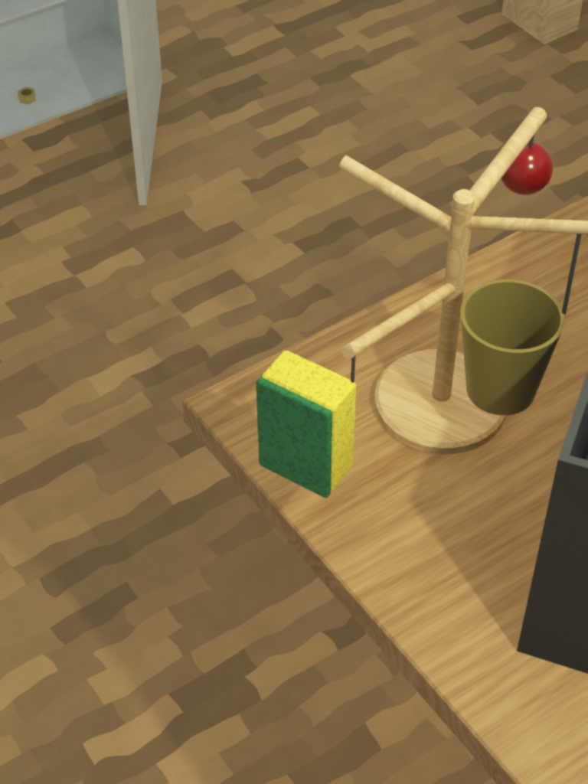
<question>what's the real distance the ball at pixel <529, 171> to the cup at pixel <507, 327></question>
<answer>Around 12.7 centimeters, point to point.</answer>
<question>Pick the farther one: point <76, 633> or the sponge at pixel <305, 423>.</question>
<answer>The more distant is point <76, 633>.</answer>
<question>Guess how far the ball at pixel <529, 171> is from the lens.</question>
<answer>I'd say 112.9 centimeters.</answer>
<question>Find the distance between the cup at pixel <507, 327> and the camera.</question>
<answer>Close to 110.7 centimeters.</answer>
